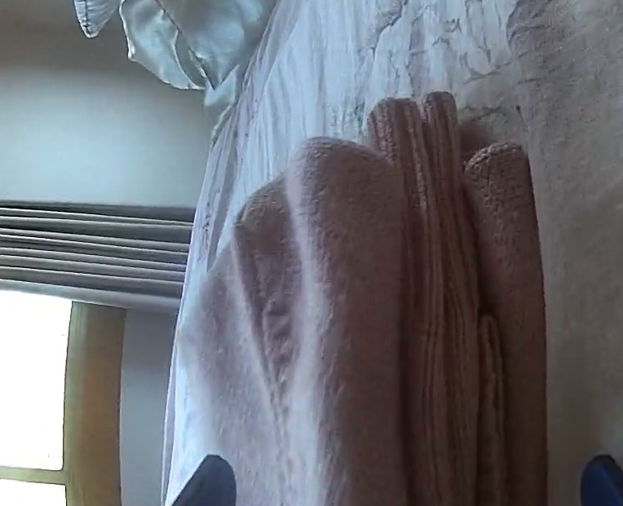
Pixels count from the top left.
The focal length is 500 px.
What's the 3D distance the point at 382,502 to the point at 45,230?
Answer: 67.1 inches
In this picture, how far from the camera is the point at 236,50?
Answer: 31.5 inches
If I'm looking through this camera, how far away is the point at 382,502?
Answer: 3.7 inches
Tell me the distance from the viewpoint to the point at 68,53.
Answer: 76.2 inches
